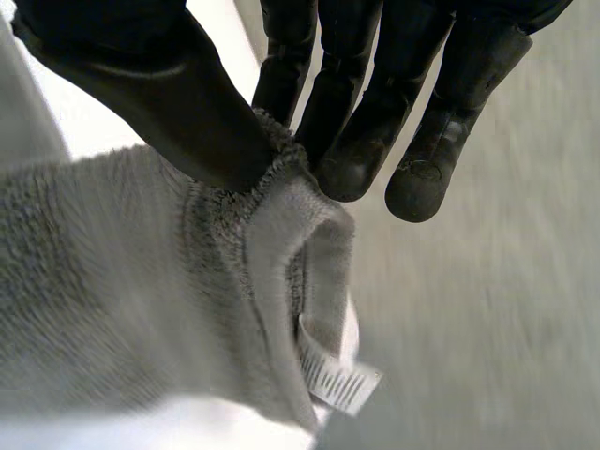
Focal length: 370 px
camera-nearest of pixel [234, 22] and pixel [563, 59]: Pixel [563, 59].
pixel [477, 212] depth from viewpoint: 53.8 cm.
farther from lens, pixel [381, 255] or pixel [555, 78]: Pixel [381, 255].
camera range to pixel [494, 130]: 50.8 cm.
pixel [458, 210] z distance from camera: 54.8 cm.
